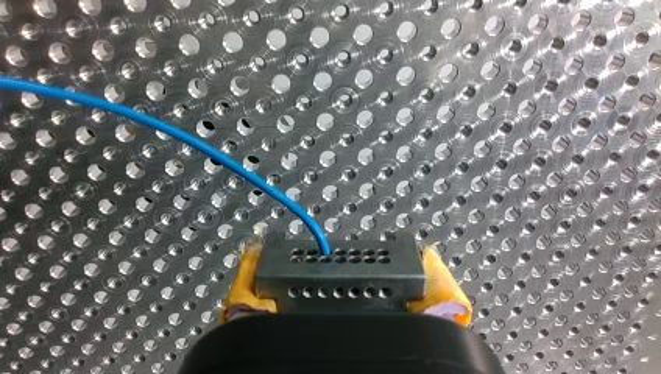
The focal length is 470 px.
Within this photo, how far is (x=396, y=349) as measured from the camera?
7.7 centimetres

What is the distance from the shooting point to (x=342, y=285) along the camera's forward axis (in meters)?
0.113

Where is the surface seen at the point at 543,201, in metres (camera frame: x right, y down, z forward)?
(0.115, 0.001, 0.258)

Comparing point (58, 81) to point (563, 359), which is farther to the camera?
point (563, 359)

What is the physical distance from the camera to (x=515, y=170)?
24.9cm

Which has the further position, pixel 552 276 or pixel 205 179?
pixel 552 276

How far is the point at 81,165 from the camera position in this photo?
242 mm

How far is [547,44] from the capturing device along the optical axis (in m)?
0.219

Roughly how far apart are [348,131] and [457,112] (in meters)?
0.055

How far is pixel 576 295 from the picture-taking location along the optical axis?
28.8 centimetres

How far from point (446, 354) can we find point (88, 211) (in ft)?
0.765

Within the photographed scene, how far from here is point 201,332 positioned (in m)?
0.295

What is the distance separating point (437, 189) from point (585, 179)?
79 millimetres

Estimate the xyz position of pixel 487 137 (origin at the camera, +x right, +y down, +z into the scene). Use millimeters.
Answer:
(79, -32, 240)

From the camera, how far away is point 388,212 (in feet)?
0.848

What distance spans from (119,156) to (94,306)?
0.102m

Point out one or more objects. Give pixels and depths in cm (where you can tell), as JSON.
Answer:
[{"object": "table", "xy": [505, 117], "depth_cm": 23.5}, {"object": "blue cable", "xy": [159, 123]}, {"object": "grey connector", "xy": [343, 282], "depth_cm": 11.3}]

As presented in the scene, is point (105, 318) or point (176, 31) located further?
point (105, 318)
